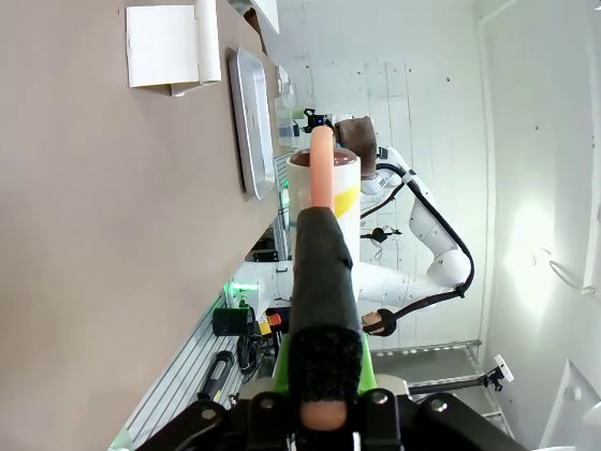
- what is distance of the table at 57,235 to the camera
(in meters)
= 0.279
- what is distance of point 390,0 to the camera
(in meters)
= 3.285
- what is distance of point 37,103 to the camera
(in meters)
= 0.252
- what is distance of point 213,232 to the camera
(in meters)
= 0.659
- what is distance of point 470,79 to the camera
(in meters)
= 3.349
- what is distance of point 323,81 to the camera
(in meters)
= 3.625
